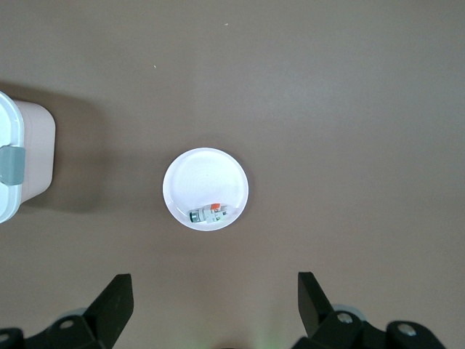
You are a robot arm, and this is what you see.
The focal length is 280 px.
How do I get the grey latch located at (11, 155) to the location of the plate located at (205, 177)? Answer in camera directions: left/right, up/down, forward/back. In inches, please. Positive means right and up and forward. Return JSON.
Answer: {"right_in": 11.9, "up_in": -1.5, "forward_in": 6.4}
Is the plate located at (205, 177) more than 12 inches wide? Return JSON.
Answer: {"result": false}
